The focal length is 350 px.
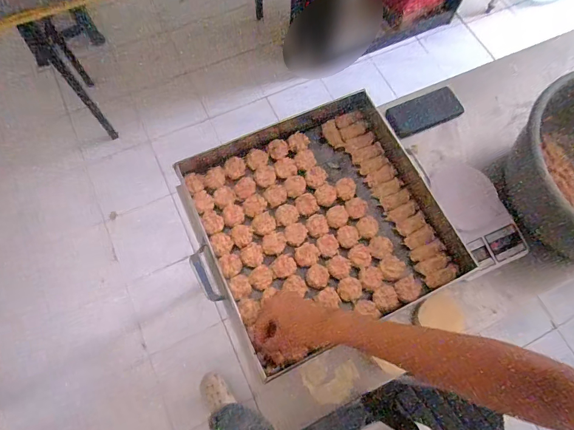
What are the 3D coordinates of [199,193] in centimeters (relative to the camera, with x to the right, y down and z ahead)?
(-16.6, -4.1, 67.1)

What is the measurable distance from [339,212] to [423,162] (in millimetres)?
256

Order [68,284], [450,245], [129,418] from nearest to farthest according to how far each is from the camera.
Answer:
[450,245] < [129,418] < [68,284]

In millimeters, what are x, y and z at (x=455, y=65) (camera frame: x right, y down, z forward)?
(847, -750, 1797)

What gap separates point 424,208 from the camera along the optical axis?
671 mm

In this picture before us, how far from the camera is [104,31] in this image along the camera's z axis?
1494 mm

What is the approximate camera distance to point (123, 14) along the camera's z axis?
1483mm

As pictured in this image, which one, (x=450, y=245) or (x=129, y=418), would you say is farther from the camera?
(x=129, y=418)

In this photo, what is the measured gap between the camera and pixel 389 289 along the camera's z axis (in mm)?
629

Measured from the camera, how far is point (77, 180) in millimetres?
1594

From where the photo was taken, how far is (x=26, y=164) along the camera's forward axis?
1.565m

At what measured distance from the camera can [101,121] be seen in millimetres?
1576

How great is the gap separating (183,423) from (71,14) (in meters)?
1.619

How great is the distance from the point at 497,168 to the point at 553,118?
0.164m

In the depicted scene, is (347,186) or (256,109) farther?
(256,109)

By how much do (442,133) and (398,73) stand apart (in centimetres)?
116.5

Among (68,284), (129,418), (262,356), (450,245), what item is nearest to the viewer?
(262,356)

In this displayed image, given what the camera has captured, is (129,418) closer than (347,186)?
No

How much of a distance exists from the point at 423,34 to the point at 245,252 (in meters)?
1.631

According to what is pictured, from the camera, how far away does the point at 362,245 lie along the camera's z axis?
65.9 cm

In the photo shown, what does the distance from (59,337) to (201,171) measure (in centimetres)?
119.7

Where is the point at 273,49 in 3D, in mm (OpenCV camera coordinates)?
(-67, -793, 1708)

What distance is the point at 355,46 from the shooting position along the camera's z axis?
5.559 feet
